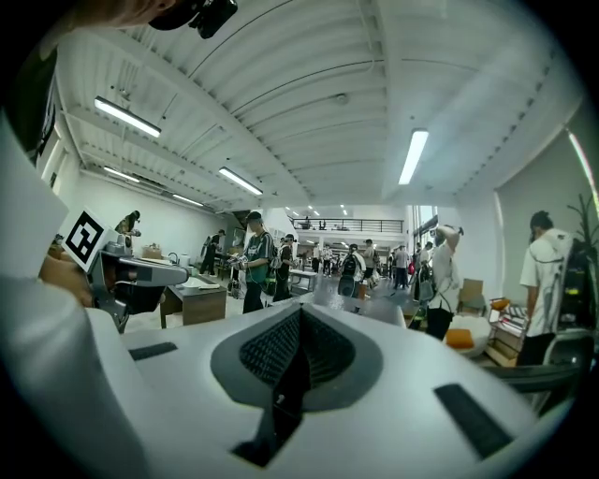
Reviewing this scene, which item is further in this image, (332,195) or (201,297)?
(332,195)

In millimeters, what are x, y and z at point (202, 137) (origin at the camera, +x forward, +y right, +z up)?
(1759, -1627, 1657)

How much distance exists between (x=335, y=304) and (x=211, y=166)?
3.60 m

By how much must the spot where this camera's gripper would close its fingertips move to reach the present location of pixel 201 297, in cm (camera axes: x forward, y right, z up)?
(95.7, -88.8, -47.9)

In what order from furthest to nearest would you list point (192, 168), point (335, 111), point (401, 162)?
point (192, 168) > point (401, 162) > point (335, 111)

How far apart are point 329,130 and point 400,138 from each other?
96.0 cm

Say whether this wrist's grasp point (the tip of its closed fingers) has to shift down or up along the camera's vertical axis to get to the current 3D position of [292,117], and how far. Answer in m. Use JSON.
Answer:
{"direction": "up", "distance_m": 1.559}

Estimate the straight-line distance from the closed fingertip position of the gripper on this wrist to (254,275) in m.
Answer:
1.61

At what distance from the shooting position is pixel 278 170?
257.9 centimetres

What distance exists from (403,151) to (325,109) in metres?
1.29

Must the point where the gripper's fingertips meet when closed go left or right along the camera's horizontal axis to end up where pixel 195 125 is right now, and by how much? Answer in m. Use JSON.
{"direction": "left", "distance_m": 1.600}

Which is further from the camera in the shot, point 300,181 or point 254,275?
point 300,181

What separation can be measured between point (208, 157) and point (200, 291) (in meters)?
2.63

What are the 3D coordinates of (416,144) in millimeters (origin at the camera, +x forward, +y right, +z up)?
(1130, 1246, 1018)

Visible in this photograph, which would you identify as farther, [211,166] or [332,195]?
[332,195]

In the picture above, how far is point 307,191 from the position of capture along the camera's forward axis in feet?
11.59

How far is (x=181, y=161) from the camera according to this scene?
225.3cm

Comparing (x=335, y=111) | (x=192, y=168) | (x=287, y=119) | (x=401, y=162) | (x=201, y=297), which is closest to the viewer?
(x=201, y=297)

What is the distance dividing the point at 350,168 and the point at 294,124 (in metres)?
1.29

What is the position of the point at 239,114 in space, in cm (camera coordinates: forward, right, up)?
(141.1, -81.3, 160.2)

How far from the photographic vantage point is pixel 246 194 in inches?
158.85

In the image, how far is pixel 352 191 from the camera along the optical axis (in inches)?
126.57

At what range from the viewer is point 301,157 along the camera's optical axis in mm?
2270

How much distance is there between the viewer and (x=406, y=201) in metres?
2.69

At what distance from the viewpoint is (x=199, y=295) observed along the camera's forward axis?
1.05 metres

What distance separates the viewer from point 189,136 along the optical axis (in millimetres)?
1691

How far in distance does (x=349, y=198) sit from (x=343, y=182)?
567 millimetres
